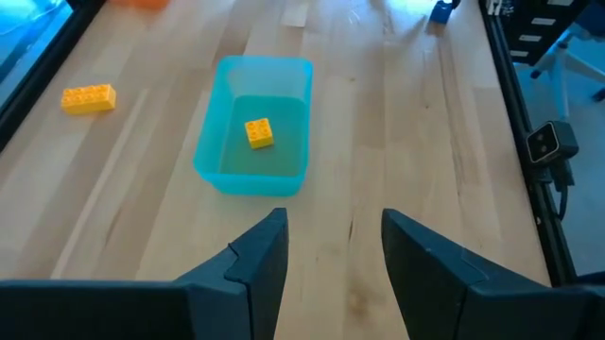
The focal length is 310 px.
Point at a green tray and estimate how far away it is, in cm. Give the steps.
Location: (280, 159)
Edge pixels: (249, 195), (256, 57)
Size in pixels = sqrt((256 - 249)^2 + (195 - 57)^2) = 138 px
True size: about 19.0 cm
Distance from the camera = focal length * true size / size in pixels = 310 * 19.0 / 138 = 42.7 cm
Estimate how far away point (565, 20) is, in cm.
75.9
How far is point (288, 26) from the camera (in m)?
0.57
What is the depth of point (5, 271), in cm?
34.2
